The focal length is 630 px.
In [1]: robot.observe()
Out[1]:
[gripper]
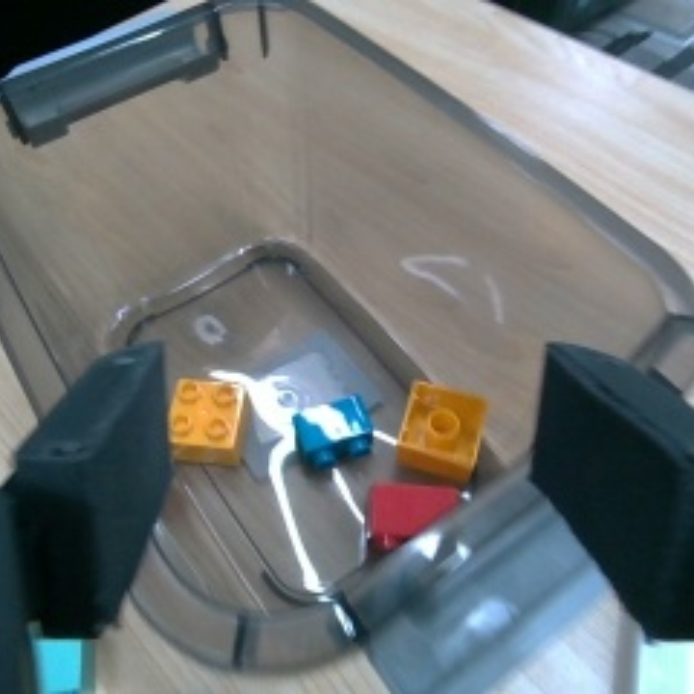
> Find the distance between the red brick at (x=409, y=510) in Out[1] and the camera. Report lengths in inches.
Approximately 9.1 inches
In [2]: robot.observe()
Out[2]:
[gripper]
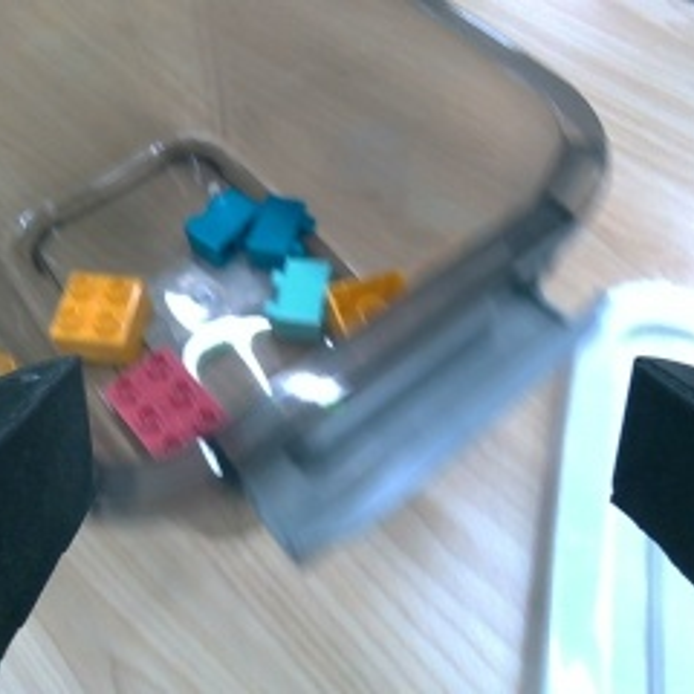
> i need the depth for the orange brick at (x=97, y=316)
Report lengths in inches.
Approximately 10.1 inches
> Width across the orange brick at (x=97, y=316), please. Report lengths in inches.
Approximately 1.4 inches
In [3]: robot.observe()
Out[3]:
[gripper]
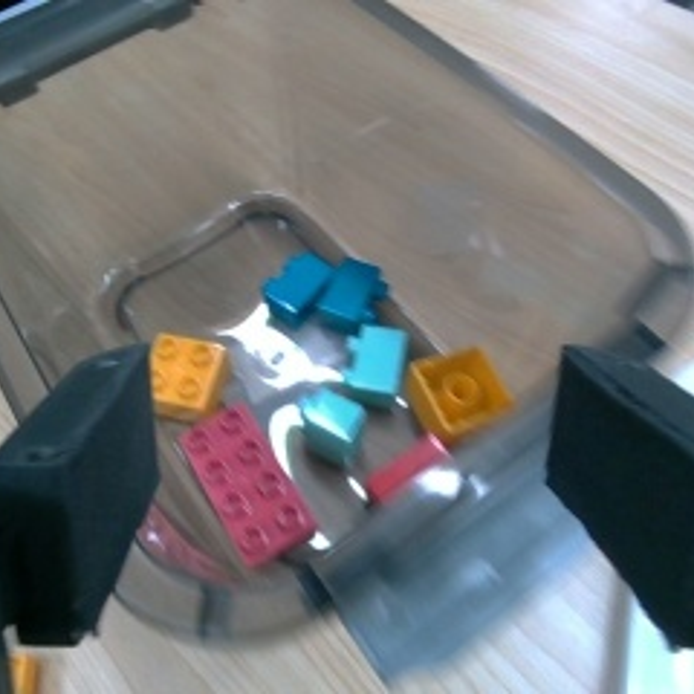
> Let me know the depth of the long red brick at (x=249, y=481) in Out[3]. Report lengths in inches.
Approximately 9.9 inches
